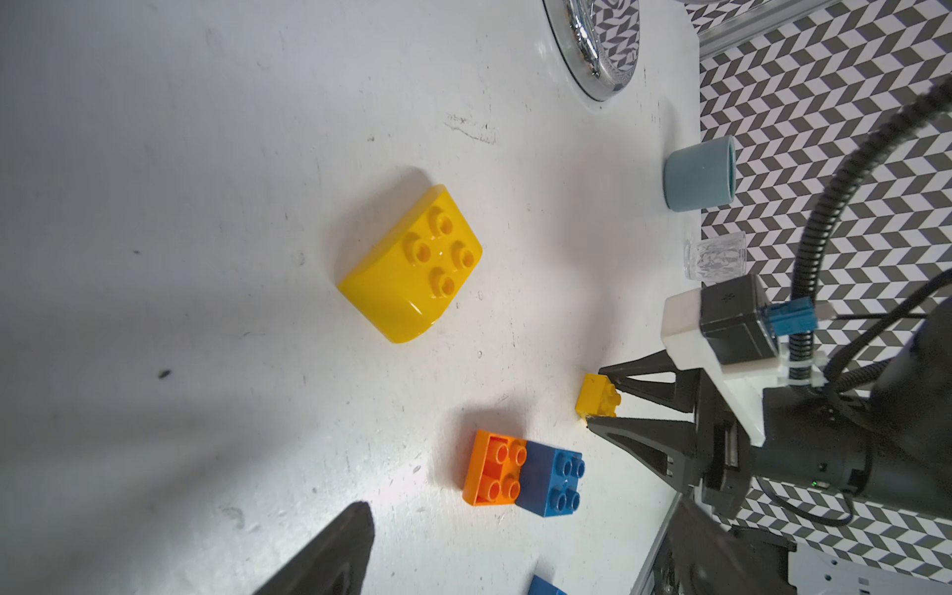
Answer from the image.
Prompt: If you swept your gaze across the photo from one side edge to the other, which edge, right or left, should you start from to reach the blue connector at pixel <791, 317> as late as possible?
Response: Left

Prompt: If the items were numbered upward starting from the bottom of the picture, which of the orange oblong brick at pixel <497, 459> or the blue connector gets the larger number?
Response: The blue connector

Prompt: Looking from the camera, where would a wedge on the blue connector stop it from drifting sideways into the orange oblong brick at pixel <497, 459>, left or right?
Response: Left

